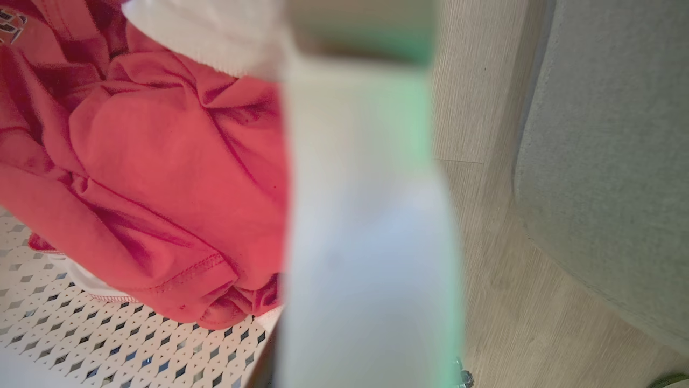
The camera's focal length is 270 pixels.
- the point at column 532, row 131 depth (from camera): 0.24 m
- the point at column 480, row 252 camera depth: 0.41 m
- the sofa range from camera: 0.16 m
